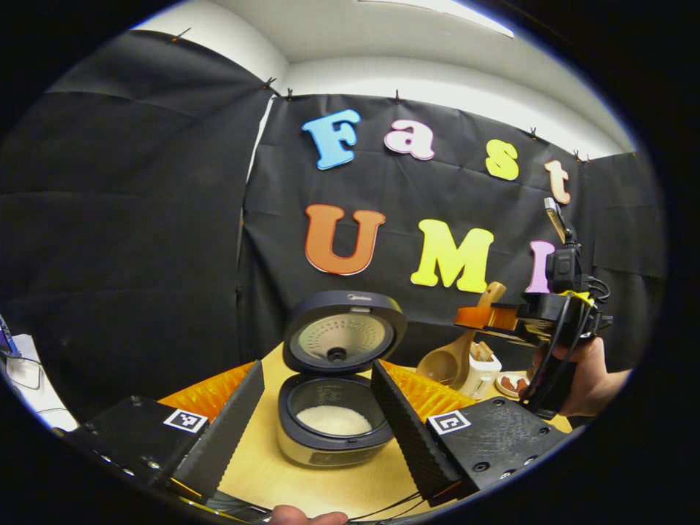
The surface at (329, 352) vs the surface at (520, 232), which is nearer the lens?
Should be the surface at (329, 352).
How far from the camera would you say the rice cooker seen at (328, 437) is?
241 mm or so.
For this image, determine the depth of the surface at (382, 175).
898 mm or so.
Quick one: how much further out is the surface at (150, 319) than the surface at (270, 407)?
My estimate is 102 mm.
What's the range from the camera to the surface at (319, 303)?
Its depth is about 333 mm.
